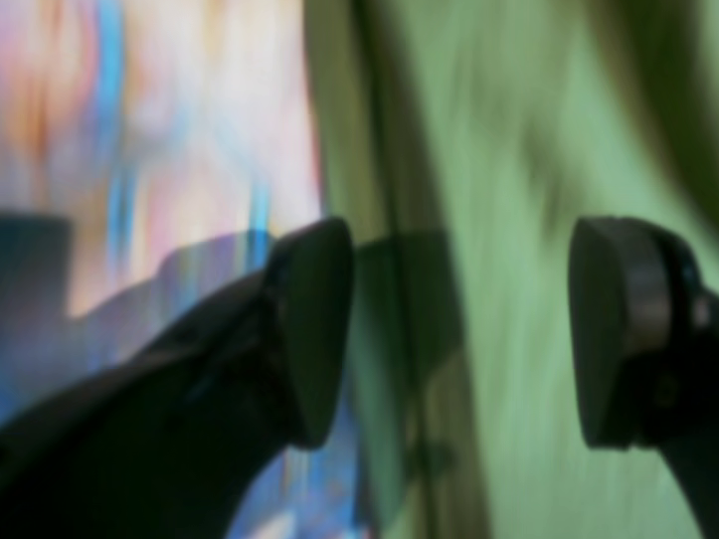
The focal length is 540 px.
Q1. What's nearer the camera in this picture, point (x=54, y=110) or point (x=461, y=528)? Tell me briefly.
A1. Point (x=54, y=110), I think.

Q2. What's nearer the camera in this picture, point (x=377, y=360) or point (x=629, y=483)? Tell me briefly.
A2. Point (x=377, y=360), I think.

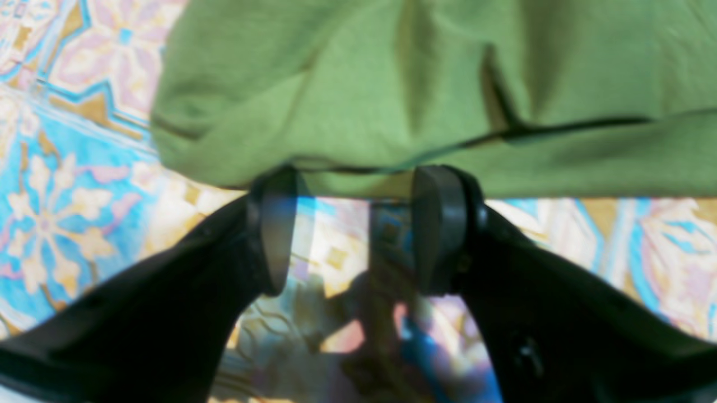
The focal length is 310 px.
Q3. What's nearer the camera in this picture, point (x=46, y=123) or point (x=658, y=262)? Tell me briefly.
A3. Point (x=658, y=262), I think.

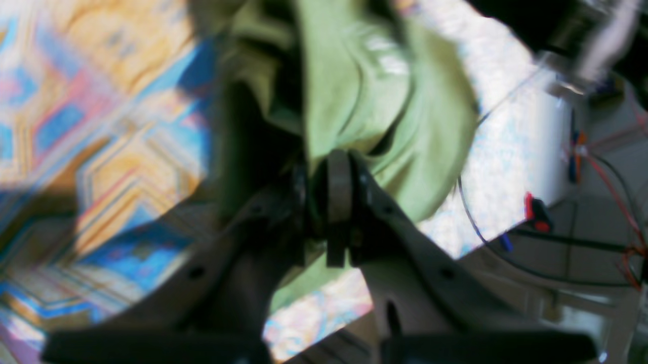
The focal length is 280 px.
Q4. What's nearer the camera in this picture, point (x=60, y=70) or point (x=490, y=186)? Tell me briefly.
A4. Point (x=60, y=70), I think.

